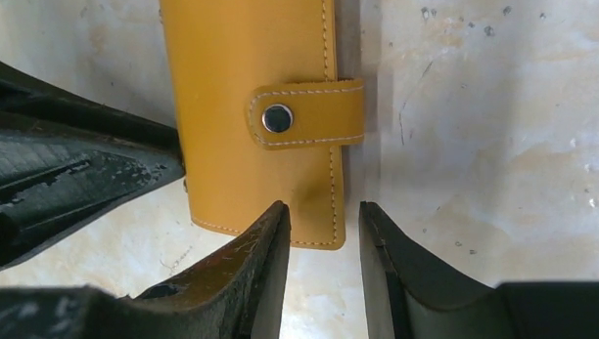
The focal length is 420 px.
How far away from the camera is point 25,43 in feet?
0.78

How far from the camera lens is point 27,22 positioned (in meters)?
0.23

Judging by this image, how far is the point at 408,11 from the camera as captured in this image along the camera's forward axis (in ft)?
0.44

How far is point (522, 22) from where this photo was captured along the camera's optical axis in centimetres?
11.9

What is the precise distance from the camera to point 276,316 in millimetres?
119

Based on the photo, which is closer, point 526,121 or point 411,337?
point 411,337

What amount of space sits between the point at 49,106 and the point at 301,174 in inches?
4.07

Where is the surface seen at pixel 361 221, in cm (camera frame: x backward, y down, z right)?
(-13.8, 1.7, 2.0)

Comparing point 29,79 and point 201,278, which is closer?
point 201,278

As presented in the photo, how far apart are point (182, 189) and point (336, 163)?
0.311 feet

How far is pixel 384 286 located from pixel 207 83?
0.346 ft

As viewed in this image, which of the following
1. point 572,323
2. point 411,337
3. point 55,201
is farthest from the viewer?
point 55,201

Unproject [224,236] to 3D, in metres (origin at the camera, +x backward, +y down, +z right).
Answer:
(-0.207, 0.032, -0.035)

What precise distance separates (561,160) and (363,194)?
0.07 meters

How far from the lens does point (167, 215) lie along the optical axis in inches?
8.74

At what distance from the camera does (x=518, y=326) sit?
35mm

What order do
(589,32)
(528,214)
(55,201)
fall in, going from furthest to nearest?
(55,201) → (528,214) → (589,32)

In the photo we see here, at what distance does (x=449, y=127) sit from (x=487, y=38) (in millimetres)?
31

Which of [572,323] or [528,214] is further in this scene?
[528,214]

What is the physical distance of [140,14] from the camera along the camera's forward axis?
19.2 cm

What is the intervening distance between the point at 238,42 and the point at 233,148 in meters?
0.04

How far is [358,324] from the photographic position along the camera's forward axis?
7.18 inches

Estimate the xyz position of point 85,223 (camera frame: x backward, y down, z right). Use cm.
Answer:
(-17.8, 2.1, -8.5)
